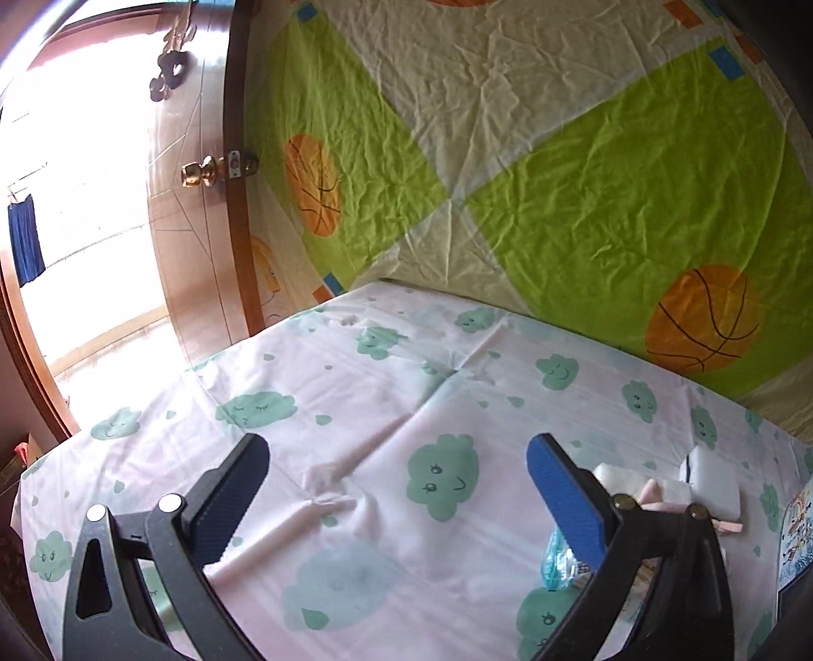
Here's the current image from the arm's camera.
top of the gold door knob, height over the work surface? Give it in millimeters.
220
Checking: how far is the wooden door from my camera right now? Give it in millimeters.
569
